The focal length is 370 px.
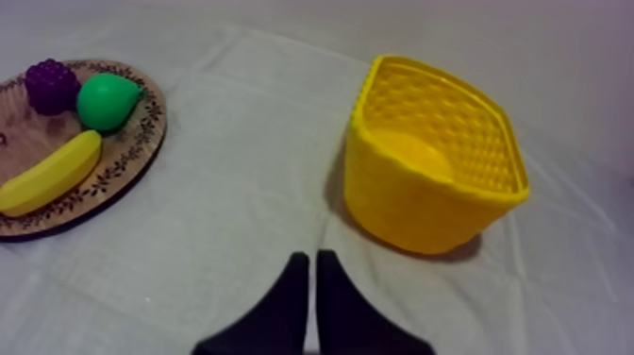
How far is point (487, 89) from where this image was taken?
613 millimetres

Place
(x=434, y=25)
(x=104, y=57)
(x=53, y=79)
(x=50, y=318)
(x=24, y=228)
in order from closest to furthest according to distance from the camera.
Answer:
1. (x=50, y=318)
2. (x=24, y=228)
3. (x=53, y=79)
4. (x=104, y=57)
5. (x=434, y=25)

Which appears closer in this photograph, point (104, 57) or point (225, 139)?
point (225, 139)

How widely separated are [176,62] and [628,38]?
792mm

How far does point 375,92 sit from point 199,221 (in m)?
0.249

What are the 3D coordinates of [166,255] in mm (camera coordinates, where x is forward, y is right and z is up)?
(278, -133, -63)

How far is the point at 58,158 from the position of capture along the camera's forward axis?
26.3cm

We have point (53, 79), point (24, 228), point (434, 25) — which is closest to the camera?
point (24, 228)

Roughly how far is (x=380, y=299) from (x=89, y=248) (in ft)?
0.833

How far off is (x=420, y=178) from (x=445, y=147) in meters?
0.218

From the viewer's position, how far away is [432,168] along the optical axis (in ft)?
1.492

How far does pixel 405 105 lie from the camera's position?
457 millimetres

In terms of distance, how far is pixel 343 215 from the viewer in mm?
362

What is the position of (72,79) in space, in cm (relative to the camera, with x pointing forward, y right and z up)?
(34.5, -30.1, 11.7)

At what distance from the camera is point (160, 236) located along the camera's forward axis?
0.946 feet

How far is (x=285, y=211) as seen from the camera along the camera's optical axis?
1.134ft

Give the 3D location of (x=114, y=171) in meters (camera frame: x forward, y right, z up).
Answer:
(0.310, -0.204, 0.007)

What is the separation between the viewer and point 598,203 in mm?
531

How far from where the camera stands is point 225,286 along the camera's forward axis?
0.901 ft

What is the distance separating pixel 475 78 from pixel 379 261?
0.433m

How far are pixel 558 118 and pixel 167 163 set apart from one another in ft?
2.223

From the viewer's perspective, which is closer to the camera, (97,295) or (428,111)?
(97,295)

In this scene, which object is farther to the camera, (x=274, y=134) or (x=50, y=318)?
(x=274, y=134)
